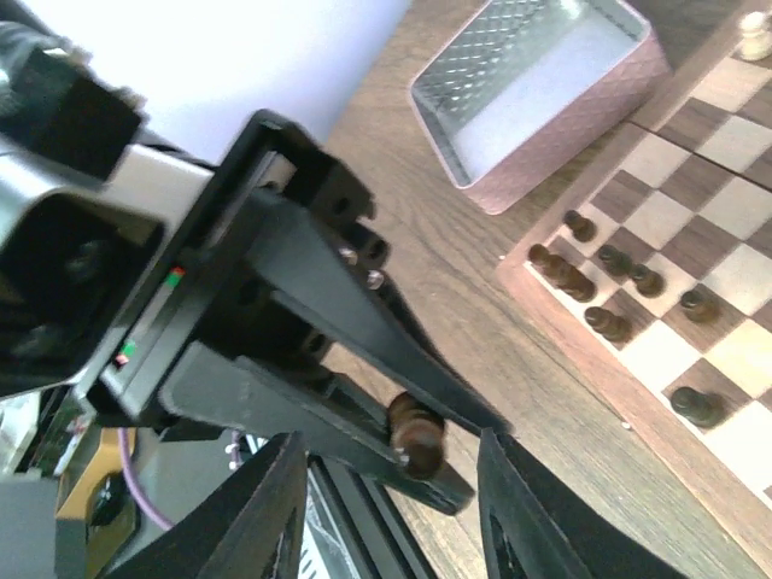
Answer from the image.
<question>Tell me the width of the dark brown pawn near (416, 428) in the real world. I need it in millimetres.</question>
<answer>12 mm</answer>
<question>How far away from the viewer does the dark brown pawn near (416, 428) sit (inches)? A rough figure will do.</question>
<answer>4 in</answer>
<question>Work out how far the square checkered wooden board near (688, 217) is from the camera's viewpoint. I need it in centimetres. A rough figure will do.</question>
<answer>28 cm</answer>
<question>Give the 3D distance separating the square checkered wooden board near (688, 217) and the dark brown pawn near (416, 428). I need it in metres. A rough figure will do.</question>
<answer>0.26 m</answer>
